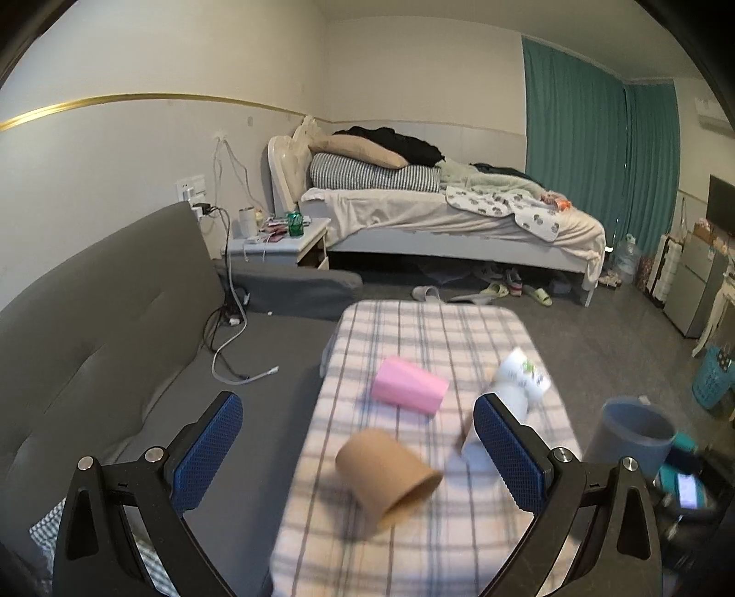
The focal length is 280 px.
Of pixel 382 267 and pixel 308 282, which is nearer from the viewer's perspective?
pixel 308 282

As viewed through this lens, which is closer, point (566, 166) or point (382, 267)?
point (382, 267)

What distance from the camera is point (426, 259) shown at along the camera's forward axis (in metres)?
1.92

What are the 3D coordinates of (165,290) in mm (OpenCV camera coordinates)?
(-564, -70, 694)

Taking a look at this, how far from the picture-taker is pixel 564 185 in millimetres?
2326

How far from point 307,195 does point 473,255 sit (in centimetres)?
103.6

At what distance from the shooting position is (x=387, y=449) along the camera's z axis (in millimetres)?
258

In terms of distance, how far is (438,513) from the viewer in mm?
252

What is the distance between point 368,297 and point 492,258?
2.564 ft

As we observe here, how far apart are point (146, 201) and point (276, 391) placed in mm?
753

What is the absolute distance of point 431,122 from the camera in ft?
7.64

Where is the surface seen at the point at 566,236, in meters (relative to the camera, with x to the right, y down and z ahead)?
(1.249, -0.463, 1.302)

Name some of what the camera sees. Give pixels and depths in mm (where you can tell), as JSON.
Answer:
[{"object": "brown cup", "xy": [386, 478], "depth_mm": 227}, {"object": "table", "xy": [414, 551], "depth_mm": 215}, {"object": "pink cup", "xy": [409, 386], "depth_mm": 362}, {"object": "grey sofa", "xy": [92, 345]}, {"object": "white paper cup", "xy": [519, 381], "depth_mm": 353}, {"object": "bed", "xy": [437, 221], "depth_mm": 1471}]

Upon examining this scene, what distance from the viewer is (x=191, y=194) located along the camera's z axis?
0.87 meters

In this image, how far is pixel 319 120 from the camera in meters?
2.14

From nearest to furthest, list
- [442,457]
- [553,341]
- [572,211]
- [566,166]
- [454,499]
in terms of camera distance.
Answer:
[454,499] → [442,457] → [553,341] → [572,211] → [566,166]

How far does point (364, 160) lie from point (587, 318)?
1.78m

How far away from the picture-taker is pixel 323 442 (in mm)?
346
